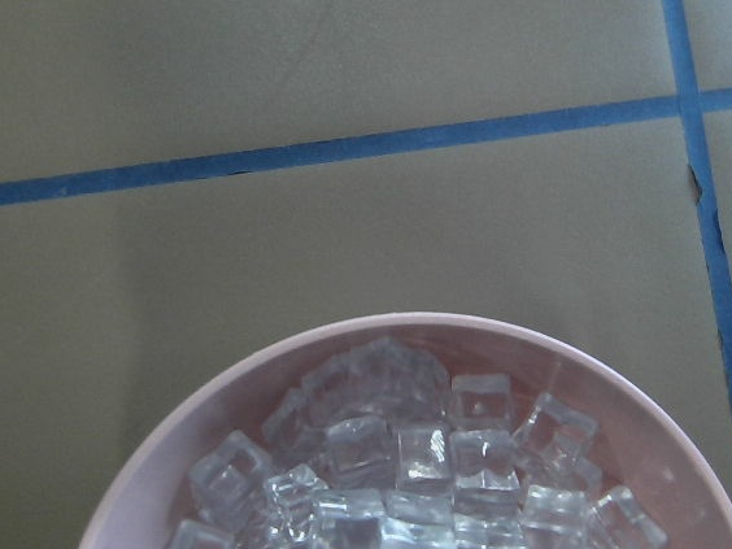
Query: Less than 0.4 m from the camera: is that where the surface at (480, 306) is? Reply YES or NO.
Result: YES.
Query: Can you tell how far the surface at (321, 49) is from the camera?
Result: It's 27.7 cm away.
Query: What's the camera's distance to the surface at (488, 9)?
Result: Depth: 28.0 cm.
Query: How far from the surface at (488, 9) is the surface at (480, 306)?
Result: The distance is about 14.0 cm.
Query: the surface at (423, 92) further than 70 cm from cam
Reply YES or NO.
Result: NO.
